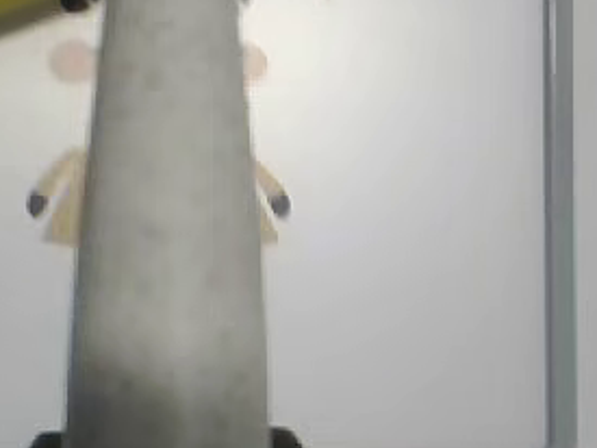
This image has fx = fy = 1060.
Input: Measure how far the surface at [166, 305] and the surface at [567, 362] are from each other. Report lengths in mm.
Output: 217 millimeters.
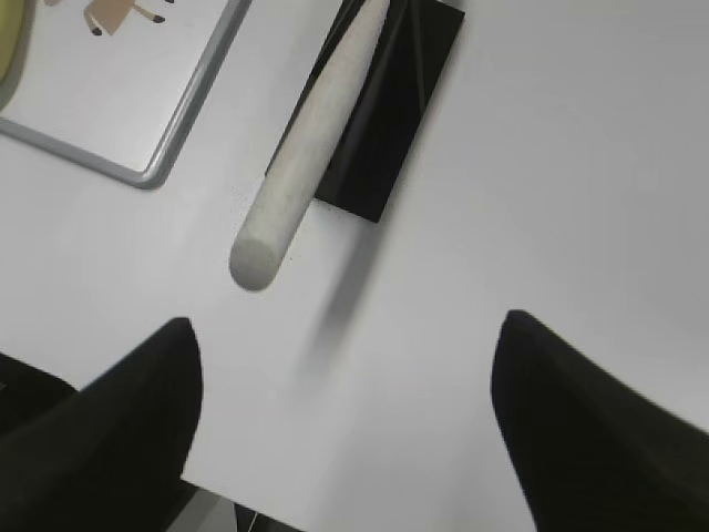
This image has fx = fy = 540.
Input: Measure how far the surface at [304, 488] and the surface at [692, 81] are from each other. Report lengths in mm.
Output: 365 millimeters.
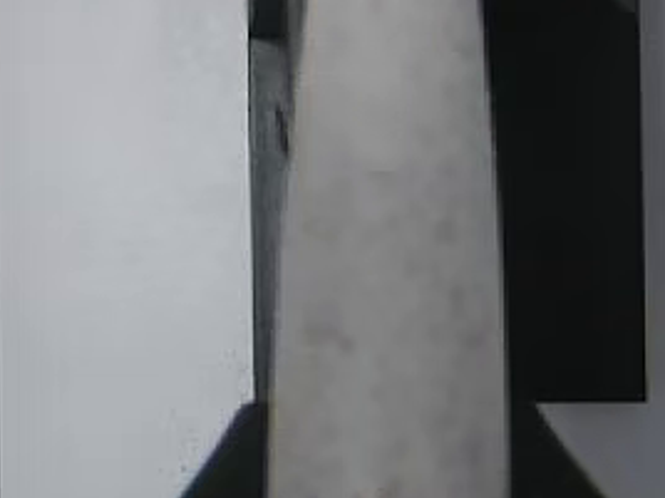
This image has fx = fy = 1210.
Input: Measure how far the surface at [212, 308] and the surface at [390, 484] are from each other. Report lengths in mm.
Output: 167 millimeters.
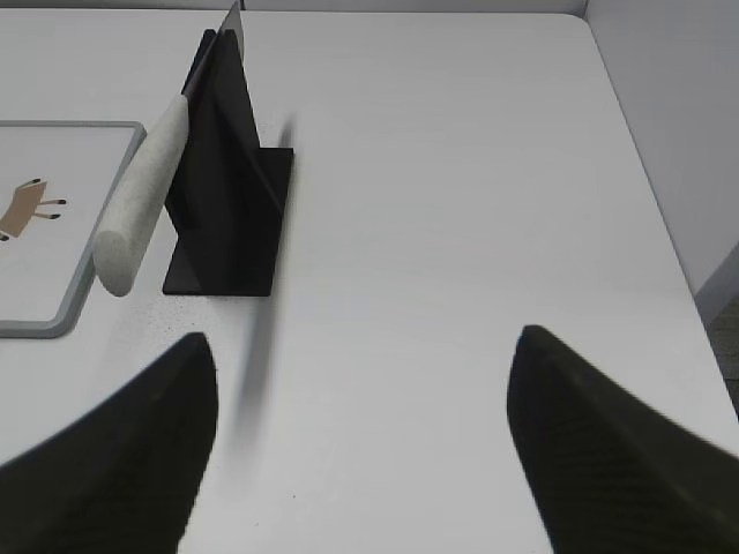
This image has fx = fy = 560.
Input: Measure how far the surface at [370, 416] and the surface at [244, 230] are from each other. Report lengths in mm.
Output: 176 millimeters.
